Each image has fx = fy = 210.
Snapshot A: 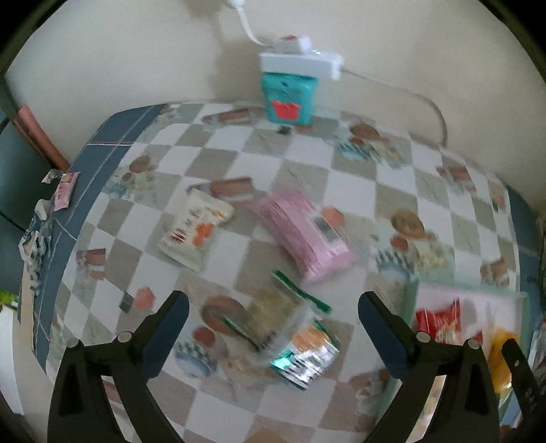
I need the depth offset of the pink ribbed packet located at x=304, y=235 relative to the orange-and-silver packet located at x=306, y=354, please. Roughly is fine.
The gap is 5 cm.

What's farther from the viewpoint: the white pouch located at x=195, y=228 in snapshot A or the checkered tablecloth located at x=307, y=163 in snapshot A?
The checkered tablecloth is deeper.

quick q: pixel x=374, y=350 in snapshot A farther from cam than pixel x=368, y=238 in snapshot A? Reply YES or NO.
NO

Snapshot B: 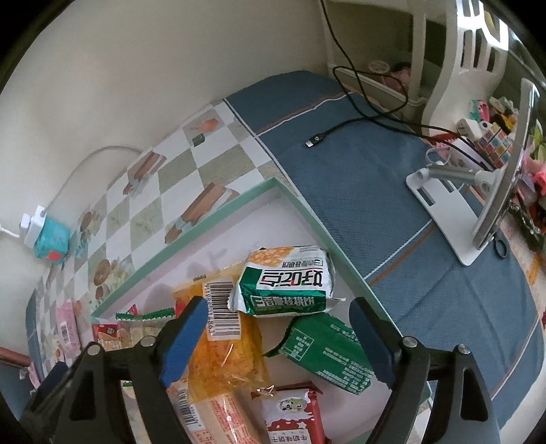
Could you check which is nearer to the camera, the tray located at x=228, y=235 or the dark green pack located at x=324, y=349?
The dark green pack, it seems.

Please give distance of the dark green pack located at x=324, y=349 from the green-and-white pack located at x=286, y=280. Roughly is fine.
It comes to 5 cm.

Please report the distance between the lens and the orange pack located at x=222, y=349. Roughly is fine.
Roughly 12 cm.

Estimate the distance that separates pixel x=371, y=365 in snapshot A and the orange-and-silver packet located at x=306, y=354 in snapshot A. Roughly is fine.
Just about 9 cm.

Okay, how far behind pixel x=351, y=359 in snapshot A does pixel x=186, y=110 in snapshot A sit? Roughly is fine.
Depth difference is 19 cm.

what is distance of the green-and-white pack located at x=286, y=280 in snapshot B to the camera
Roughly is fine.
13 cm.

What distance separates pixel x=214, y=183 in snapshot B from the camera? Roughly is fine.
It's roughly 24 cm from the lens.

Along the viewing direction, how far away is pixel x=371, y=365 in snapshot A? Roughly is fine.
Maybe 17 cm.

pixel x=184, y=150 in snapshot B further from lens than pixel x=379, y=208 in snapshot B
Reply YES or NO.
YES

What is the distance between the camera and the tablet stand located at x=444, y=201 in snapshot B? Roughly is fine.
The depth is 17 cm.

